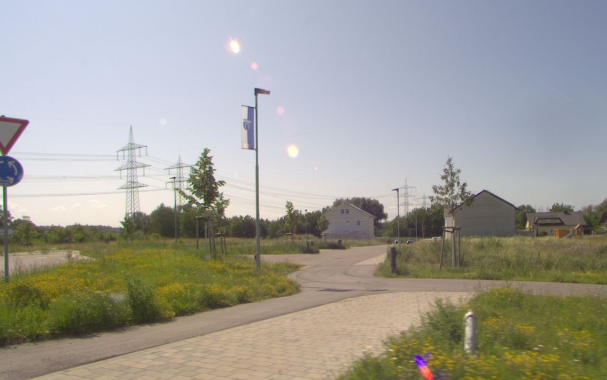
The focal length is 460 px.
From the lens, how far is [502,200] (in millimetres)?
75520

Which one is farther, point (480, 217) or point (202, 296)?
point (480, 217)

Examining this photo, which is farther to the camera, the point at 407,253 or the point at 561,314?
the point at 407,253

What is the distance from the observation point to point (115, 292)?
8.75 meters

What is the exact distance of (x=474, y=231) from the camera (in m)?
76.3

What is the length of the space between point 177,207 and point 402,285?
1371 inches

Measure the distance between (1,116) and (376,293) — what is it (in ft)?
29.7

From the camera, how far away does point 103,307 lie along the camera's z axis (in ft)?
25.4

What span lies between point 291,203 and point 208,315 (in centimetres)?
3558

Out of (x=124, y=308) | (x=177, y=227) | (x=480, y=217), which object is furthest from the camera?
(x=480, y=217)

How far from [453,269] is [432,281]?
2.84 meters

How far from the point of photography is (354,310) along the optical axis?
8.87m

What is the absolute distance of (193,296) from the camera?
9772 millimetres

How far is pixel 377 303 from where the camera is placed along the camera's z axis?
32.3ft

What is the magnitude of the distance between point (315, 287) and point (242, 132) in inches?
234

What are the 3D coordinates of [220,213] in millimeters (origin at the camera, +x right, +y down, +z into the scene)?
(-5184, 1486, 29804)

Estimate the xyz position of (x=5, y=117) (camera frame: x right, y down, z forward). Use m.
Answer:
(-5.98, -1.38, 10.16)

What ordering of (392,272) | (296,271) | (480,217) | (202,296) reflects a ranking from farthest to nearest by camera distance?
1. (480,217)
2. (296,271)
3. (392,272)
4. (202,296)

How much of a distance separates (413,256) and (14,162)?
718 inches

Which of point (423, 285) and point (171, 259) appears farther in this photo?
point (171, 259)

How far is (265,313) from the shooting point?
8835 millimetres

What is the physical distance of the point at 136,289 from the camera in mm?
8578

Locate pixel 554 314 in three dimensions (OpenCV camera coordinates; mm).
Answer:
(4380, 2083, 7545)
